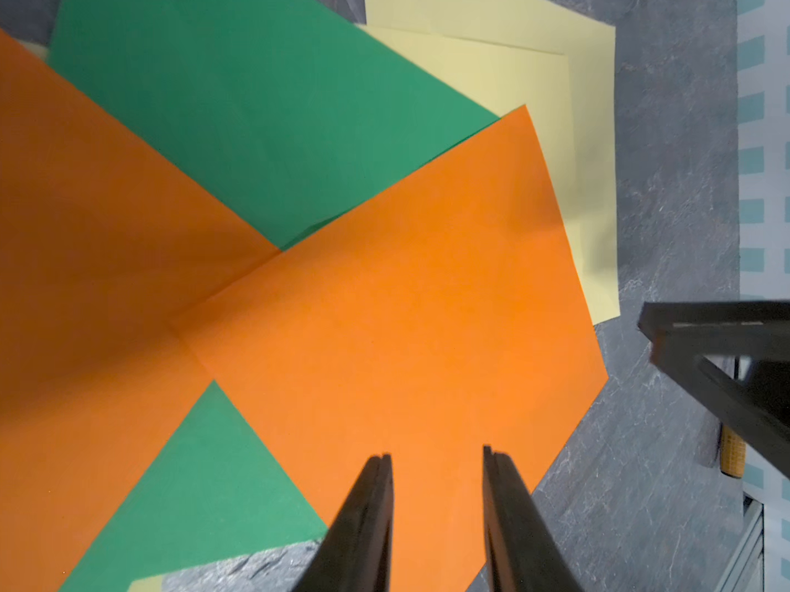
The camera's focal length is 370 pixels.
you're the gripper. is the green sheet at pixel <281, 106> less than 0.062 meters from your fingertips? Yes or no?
No.
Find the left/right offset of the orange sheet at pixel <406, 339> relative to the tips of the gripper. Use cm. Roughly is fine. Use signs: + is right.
-1
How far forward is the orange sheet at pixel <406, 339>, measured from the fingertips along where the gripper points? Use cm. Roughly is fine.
8
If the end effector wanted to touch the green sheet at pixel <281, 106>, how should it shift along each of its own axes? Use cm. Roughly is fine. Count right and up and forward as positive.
[-5, 8, 8]
